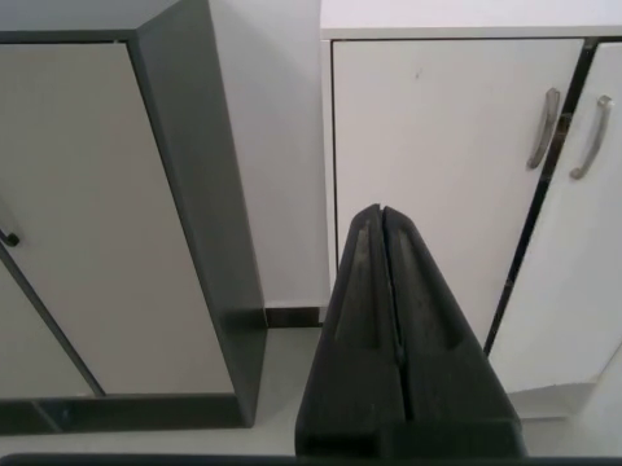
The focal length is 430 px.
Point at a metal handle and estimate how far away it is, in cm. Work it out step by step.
Location: (551, 97)
Endpoints: (535, 167), (556, 90)
Size in pixels = √((556 - 535)² + (167 - 90)²) = 80 px
Actual size ≈ 8.5 cm
Distance = focal length · actual size / size in pixels = 430 · 8.5 / 80 = 45.7 cm
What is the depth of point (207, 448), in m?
0.833
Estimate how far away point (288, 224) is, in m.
0.867
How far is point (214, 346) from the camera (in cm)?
67.1
